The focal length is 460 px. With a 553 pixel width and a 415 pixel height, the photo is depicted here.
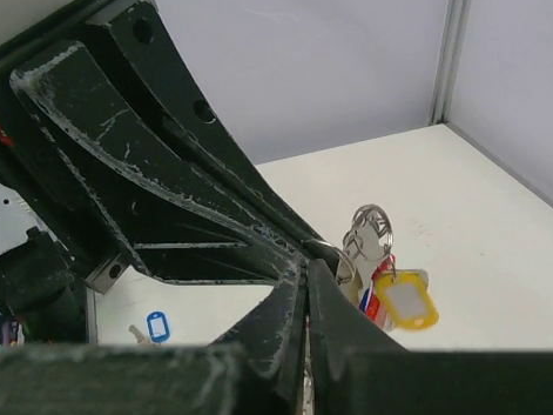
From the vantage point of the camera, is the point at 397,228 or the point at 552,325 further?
the point at 397,228

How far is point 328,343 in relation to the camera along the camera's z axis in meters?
0.080

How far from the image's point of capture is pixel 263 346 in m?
0.079

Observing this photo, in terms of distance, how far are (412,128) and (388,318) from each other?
2.868 feet

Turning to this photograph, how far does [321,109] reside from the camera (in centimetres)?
89.3

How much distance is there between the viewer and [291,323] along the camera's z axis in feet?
0.301

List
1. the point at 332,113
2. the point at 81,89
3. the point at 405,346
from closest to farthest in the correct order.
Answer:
the point at 81,89
the point at 405,346
the point at 332,113

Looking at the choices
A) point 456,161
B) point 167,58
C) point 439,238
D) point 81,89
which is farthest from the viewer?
point 456,161

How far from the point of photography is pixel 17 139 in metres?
0.143

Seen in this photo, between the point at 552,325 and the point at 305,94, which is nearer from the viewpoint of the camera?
the point at 552,325

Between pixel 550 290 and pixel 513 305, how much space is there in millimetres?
61

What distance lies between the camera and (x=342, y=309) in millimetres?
99

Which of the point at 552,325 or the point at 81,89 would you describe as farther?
the point at 552,325

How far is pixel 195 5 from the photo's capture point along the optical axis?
0.712 metres

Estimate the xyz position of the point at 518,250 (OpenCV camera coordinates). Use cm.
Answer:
(35.4, 6.4, 64.0)

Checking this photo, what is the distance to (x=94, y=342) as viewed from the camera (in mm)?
562

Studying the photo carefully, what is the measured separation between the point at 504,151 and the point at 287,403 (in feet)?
2.934

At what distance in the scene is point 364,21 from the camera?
0.812 meters

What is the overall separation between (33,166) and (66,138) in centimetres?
1.3

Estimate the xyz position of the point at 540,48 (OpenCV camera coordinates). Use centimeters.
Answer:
(42.3, -25.4, 69.9)

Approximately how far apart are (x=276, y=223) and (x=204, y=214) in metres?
0.026

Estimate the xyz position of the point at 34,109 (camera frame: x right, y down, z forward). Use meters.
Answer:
(-0.071, -0.029, 0.141)

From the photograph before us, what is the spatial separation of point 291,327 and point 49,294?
0.492 metres
